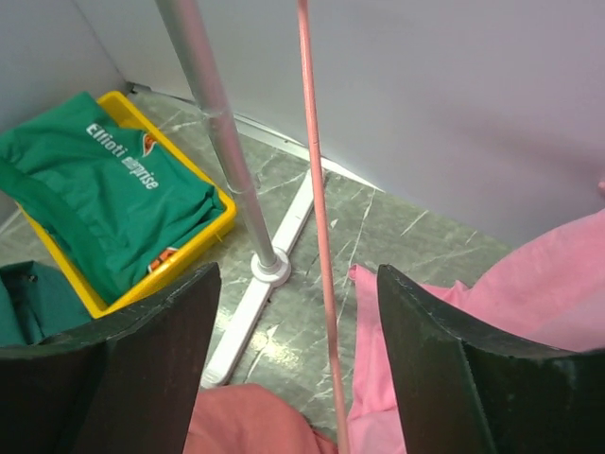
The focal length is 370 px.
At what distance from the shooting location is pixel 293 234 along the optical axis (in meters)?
0.58

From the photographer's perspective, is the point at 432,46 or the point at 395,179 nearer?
the point at 432,46

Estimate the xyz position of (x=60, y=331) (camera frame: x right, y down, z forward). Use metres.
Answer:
(-0.367, 0.156, 0.540)

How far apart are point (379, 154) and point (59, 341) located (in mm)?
548

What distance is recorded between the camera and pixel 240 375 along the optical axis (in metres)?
0.51

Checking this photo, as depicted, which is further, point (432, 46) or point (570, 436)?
point (432, 46)

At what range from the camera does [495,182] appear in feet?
1.65

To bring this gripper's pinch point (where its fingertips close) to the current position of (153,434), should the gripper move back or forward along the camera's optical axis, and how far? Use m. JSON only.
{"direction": "back", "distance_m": 0.062}

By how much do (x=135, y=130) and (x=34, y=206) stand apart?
0.673ft

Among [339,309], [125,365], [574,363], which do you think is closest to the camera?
[574,363]

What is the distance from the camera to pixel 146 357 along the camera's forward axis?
0.08 m

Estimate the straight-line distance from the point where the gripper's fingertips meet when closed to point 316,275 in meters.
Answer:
0.42

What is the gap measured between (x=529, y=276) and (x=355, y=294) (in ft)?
0.75

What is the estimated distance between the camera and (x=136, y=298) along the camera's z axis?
1.673 ft

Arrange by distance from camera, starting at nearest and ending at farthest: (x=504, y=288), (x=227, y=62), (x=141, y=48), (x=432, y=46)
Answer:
1. (x=432, y=46)
2. (x=504, y=288)
3. (x=227, y=62)
4. (x=141, y=48)

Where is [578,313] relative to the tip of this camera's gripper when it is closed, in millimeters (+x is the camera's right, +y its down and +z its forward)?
(231, 56, 159)

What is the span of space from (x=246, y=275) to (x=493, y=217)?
0.39 meters

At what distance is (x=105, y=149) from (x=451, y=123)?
566mm

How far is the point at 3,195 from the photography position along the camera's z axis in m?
0.66

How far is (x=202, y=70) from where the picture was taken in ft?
0.70

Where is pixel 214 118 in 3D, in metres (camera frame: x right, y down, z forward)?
(-0.065, -0.072, 0.250)

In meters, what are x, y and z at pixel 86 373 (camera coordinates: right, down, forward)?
(-0.037, 0.025, 0.061)

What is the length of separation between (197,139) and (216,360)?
0.41 m

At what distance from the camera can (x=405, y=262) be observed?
1.862 ft

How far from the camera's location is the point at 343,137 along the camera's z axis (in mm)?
595

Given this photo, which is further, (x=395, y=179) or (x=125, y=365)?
(x=395, y=179)

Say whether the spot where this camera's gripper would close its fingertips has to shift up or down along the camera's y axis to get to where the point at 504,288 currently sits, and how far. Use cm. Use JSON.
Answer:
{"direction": "down", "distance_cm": 5.9}
